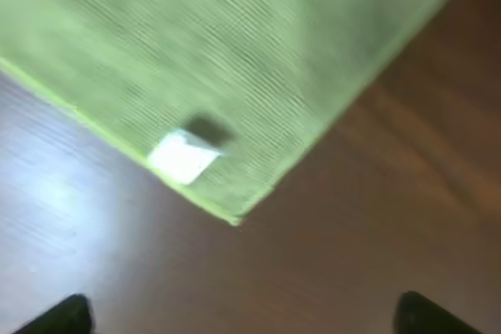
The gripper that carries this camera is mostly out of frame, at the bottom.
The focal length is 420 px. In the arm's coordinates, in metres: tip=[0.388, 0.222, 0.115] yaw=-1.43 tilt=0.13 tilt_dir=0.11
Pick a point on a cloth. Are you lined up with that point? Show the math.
Cloth: at (232, 36)
Going straight down, the gripper lands at: (238, 167)
Gap right in the image: about -0.003 m
Gap up in the image: about 0.063 m
Image right, in the arm's axes = (cos(yaw), sin(yaw)) = (cos(-1.43), sin(-1.43)) = (0.140, -0.990)
Image up, in the arm's axes = (-sin(yaw), cos(yaw)) = (0.990, 0.140)
Move = gap right * image right + gap up * image up = -0.003 * (0.140, -0.990) + 0.063 * (0.990, 0.140) = (0.062, 0.012) m
Target = tip + move = (0.388, 0.222) + (0.062, 0.012) = (0.450, 0.234) m
Distance to move = sqrt(0.062^2 + 0.012^2) = 0.063 m
Lined up (within 0.02 m)? 0.063 >= 0.02, so no
